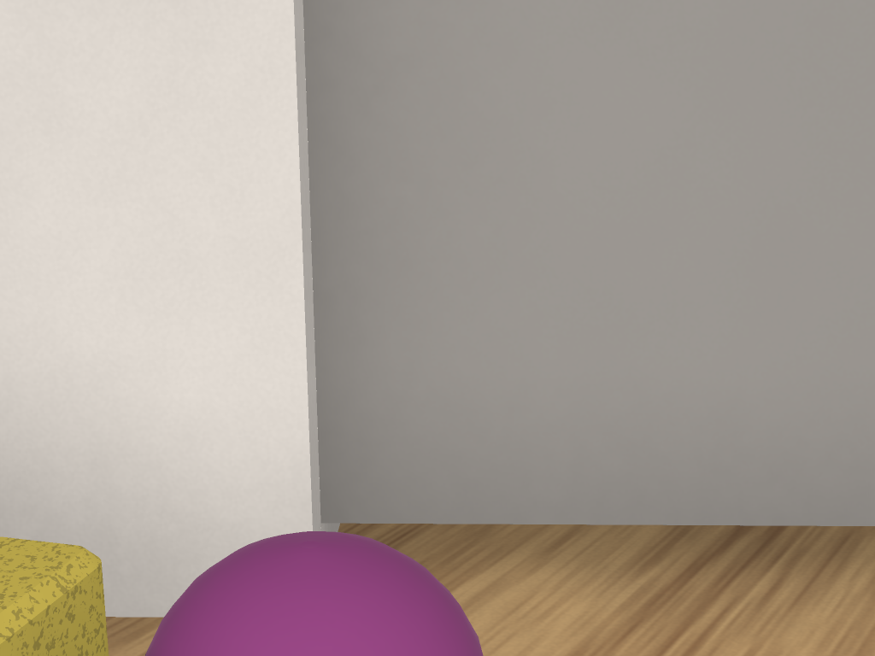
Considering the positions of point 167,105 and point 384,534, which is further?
point 384,534

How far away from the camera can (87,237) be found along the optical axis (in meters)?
0.199

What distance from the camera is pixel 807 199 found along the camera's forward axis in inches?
8.26

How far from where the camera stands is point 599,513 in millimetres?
224

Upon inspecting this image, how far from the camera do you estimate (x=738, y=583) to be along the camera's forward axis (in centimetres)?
22.4

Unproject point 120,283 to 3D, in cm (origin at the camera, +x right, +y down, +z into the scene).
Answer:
(-4.8, -0.7, 20.1)

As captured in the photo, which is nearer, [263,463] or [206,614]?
[206,614]

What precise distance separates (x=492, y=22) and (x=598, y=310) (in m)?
0.049

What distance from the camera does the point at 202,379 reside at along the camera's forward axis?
0.669 feet

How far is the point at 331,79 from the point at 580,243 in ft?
0.157

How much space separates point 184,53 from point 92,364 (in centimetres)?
5.0

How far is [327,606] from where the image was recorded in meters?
0.134

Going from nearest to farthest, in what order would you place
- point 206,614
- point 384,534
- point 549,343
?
point 206,614 < point 549,343 < point 384,534

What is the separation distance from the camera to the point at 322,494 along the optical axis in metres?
0.225

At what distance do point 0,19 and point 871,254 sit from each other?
5.49 inches

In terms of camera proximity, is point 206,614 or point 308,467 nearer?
point 206,614

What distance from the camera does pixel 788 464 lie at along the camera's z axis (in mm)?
221

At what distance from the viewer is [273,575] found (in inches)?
5.41

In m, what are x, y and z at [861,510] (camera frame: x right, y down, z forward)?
(0.072, 0.031, 0.222)

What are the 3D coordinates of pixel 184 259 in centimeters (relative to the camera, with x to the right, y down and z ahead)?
(-3.9, -1.0, 19.9)

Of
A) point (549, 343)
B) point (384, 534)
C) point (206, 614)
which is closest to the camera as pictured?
point (206, 614)

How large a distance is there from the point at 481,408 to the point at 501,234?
3.0cm

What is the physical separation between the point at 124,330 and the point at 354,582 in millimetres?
81
